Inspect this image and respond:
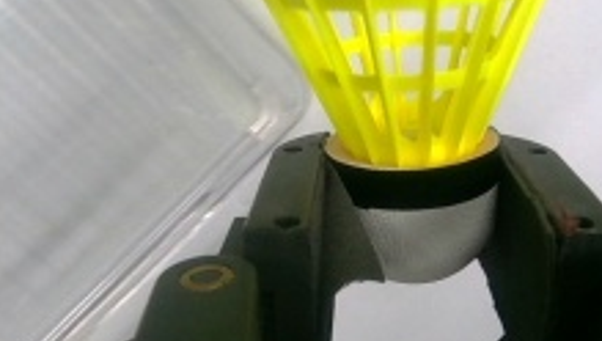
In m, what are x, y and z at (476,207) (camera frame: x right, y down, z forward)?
(0.031, 0.006, 0.101)

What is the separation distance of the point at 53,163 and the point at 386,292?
0.12 meters

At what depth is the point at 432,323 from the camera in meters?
0.23

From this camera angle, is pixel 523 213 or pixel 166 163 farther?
pixel 166 163

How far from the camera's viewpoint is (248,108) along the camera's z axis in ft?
0.70

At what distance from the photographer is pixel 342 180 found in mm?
104

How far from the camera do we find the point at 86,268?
0.687 ft

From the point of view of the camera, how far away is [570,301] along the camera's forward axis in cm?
7.8

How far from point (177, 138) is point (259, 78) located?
0.04m

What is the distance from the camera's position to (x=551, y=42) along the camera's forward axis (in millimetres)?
229

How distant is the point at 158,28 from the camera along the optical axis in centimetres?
20.9

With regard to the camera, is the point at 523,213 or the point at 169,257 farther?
the point at 169,257

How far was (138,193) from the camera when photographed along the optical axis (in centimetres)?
21.0

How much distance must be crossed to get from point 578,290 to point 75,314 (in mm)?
177

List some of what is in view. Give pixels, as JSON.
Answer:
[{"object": "shuttlecock", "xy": [402, 17]}]

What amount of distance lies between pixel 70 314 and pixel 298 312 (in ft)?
0.50

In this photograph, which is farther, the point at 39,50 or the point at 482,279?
the point at 482,279

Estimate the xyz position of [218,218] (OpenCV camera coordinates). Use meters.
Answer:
(-0.028, 0.017, 0.215)
